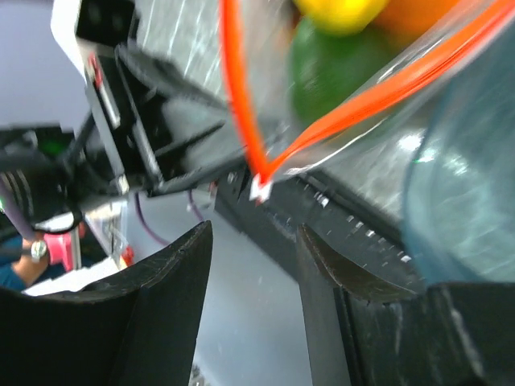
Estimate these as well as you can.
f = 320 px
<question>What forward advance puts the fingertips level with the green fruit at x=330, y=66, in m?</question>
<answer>about 0.061 metres</answer>
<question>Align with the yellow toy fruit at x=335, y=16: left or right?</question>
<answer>right</answer>
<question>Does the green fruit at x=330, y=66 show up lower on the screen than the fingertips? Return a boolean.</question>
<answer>false</answer>
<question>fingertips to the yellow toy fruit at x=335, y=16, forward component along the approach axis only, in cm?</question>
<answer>about 5.0 centimetres</answer>
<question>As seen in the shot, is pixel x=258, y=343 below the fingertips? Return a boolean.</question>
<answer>true</answer>
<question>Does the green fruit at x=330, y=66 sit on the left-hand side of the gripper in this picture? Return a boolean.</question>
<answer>false</answer>
